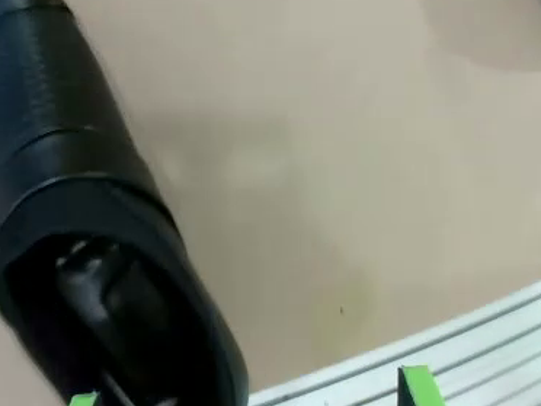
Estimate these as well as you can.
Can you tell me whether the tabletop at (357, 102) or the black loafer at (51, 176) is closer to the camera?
The black loafer
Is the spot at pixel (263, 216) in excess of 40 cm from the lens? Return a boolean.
False
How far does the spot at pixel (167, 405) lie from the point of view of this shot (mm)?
Around 200 mm
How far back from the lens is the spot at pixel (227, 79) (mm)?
Around 262 mm
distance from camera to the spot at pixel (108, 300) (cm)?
Around 20.1 cm
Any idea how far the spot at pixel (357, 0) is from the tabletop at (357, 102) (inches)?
Around 2.2 in
